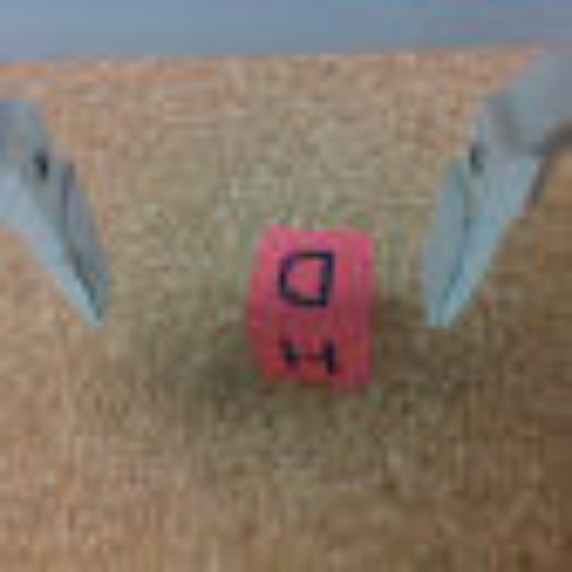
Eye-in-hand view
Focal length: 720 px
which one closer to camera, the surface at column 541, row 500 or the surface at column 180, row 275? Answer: surface at column 541, row 500
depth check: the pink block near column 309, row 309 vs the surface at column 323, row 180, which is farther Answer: surface at column 323, row 180
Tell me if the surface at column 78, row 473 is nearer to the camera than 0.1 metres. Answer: No
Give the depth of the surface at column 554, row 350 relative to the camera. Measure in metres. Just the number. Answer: 0.229
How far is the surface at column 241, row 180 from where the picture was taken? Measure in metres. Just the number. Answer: 0.284
